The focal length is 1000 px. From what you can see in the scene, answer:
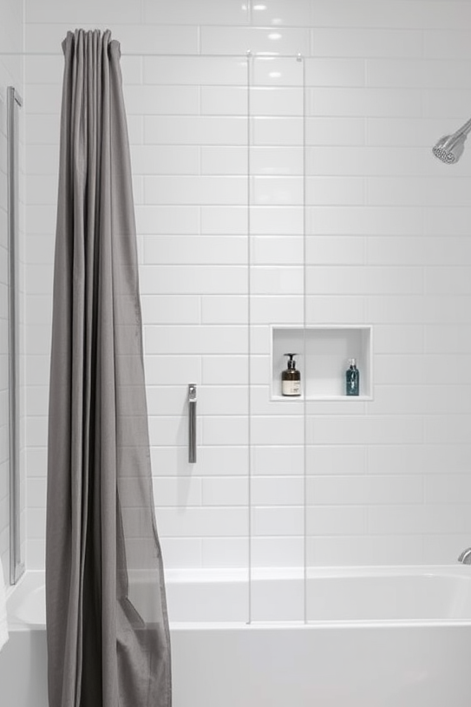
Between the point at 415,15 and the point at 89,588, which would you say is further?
the point at 415,15

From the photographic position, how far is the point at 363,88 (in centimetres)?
276

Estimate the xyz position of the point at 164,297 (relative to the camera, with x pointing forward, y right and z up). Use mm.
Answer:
(2706, -190, 147)

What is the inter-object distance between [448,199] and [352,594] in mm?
1135

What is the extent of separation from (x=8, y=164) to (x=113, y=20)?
96 centimetres

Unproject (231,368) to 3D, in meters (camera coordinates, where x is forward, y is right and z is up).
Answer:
(2.70, -0.01, -0.04)

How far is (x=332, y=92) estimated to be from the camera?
8.95 feet

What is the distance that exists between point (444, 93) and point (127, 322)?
1095mm

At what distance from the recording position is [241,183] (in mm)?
2693

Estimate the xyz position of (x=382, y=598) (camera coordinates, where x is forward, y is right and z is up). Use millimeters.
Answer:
(2758, 412, -691)

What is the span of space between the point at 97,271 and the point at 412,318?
869 millimetres

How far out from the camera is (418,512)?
2752 millimetres

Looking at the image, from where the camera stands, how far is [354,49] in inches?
125

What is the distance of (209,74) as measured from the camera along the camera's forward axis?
266 centimetres

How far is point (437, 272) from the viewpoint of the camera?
110 inches

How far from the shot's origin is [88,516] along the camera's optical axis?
263 cm

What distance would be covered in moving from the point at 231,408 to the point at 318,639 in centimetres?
69

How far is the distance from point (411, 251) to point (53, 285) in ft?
3.22

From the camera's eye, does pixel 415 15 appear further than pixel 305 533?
Yes

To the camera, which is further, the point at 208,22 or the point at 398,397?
the point at 208,22

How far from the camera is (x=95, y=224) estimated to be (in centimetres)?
267
